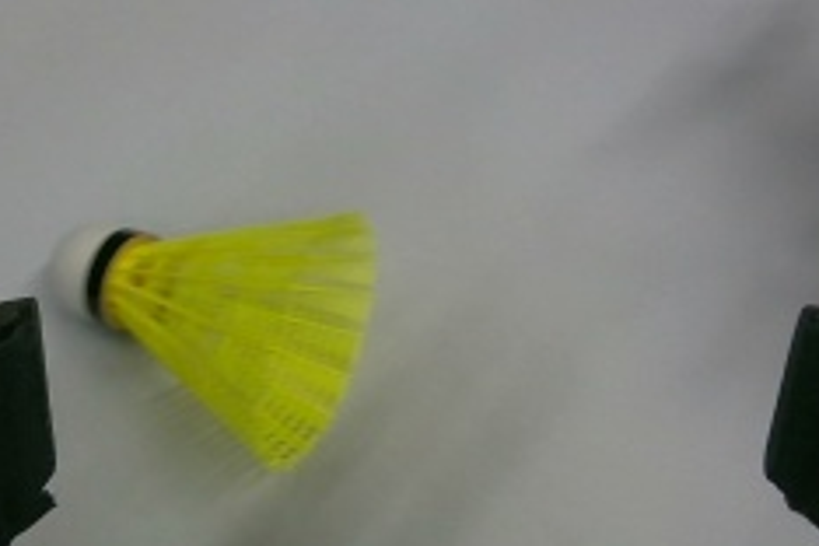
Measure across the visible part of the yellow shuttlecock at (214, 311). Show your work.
Real span ≈ 4.8 cm
Opposite edges: (210, 232), (221, 428)
Span in the image = √((221 − 210)² + (428 − 232)²) = 196 px
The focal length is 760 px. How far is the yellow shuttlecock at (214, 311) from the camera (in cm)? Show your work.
Distance from the camera = focal length × real span / span in the image = 760 × 4.8 / 196 = 18.6 cm
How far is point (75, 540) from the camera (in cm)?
18.7
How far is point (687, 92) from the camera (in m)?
0.276
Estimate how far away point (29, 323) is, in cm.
8.7
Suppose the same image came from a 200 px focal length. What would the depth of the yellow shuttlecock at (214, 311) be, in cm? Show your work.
Distance from the camera = focal length × real span / span in the image = 200 × 4.8 / 196 = 4.9 cm
